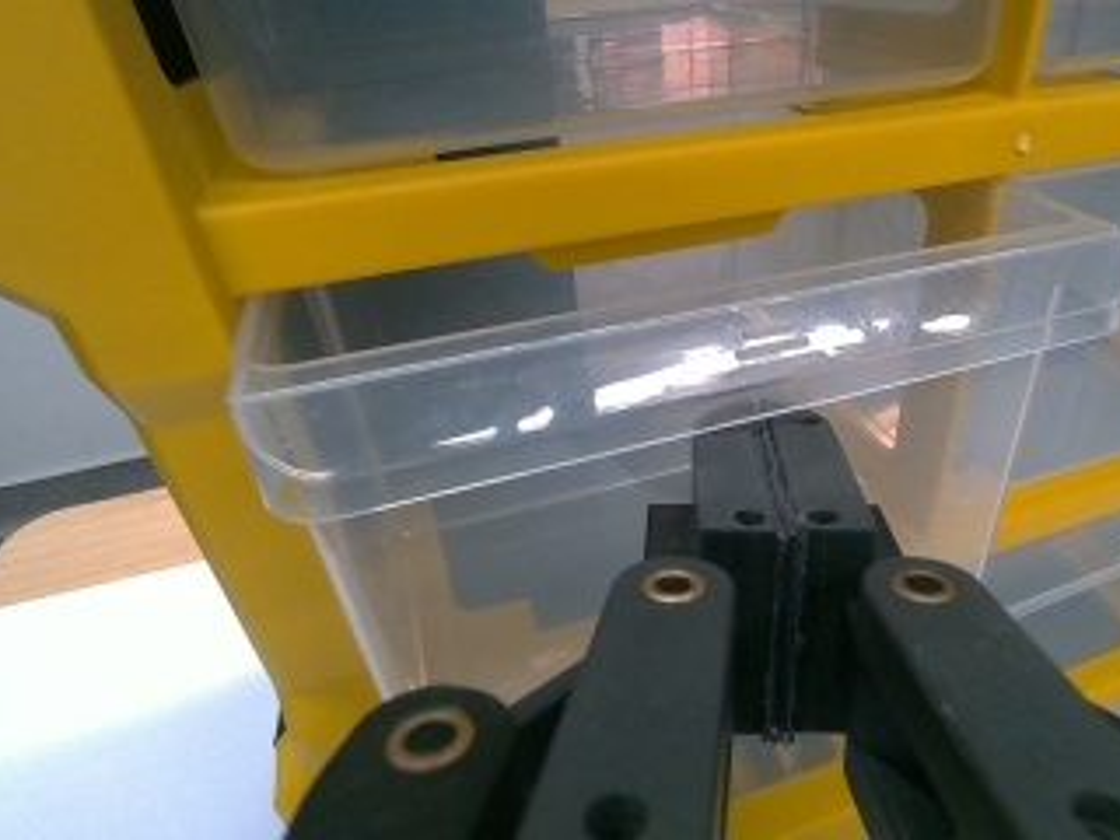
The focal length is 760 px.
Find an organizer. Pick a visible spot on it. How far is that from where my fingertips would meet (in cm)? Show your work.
Where the fingertips would meet: at (741, 470), depth ≈ 11.4 cm
Organizer: at (348, 82), depth ≈ 9.4 cm
Forward = object depth - fingertip depth = 9.4 - 11.4 = -2.0 cm
Right of the fingertips ≈ -5.1 cm
Down from the fingertips ≈ -5.0 cm
Distance = √(forward² + right² + down²) = √((-2.0)² + (-5.1)² + (-5.0)²) = 7.4 cm
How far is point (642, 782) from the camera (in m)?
0.051
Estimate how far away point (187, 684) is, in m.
0.289
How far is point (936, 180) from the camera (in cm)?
12.2
